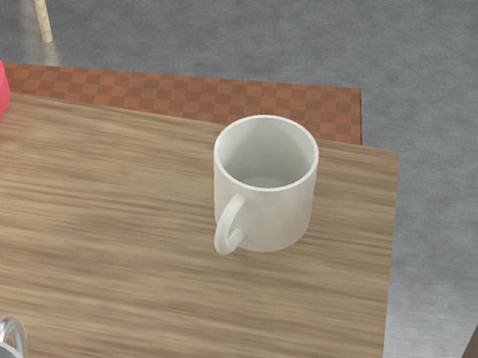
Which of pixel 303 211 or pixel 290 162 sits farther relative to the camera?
pixel 290 162

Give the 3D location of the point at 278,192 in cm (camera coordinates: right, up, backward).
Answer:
(3.1, -1.0, -59.4)

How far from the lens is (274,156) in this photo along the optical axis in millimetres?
681

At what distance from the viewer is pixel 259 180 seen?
70.1 cm

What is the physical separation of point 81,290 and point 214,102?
0.252 metres

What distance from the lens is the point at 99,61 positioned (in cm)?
218.1

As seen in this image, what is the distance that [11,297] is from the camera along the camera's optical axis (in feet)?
2.030

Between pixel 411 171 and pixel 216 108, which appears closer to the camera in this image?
pixel 216 108

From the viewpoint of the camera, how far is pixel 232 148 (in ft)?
2.162

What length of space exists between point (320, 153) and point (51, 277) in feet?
0.905

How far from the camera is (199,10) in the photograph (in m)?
2.349

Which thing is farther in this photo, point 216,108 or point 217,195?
point 216,108

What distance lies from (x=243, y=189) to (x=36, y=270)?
7.50 inches

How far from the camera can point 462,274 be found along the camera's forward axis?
1716 millimetres

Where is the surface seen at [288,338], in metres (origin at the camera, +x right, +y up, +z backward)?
(0.039, -0.126, -0.598)

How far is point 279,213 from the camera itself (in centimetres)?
61.5

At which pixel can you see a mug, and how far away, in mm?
(265, 165), 692 mm

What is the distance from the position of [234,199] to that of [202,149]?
0.472ft
